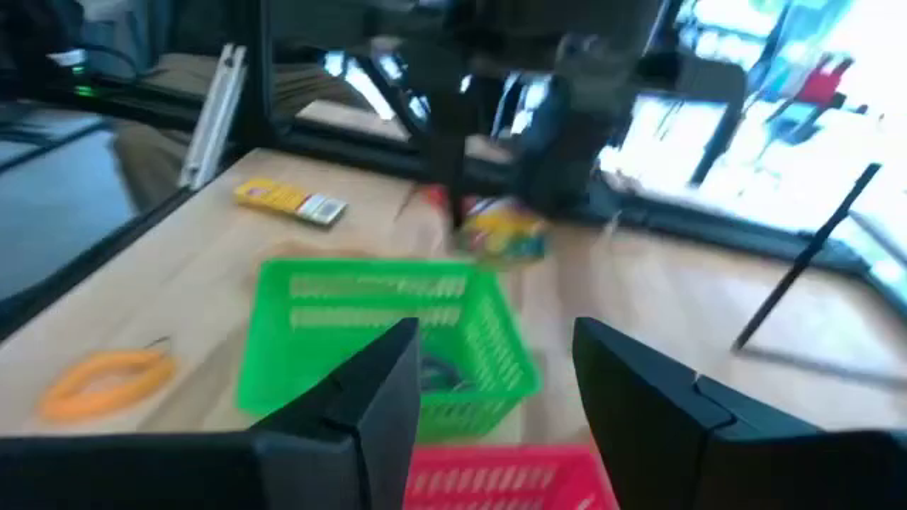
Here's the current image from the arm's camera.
Question: Estimate the sideways and vertical offset of the red basket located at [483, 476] from the gripper's line of sight. Use cm. Use signs: + is right and up.
Answer: (0, -12)

Question: Advance the TCP 3 centimeters along its approach direction: would it remain short of the red basket? (Y/N)
Answer: Y.

